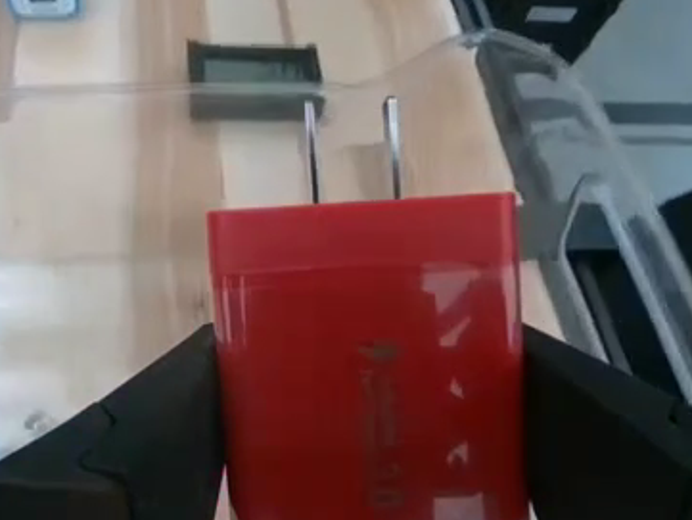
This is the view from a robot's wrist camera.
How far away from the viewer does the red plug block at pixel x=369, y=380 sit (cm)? 8.9
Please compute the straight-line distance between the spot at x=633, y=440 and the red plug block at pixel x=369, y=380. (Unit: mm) 34
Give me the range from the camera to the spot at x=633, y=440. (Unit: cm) 7.0
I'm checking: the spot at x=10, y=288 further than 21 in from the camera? No.
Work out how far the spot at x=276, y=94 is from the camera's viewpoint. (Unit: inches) 11.3
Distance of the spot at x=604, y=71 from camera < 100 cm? No.
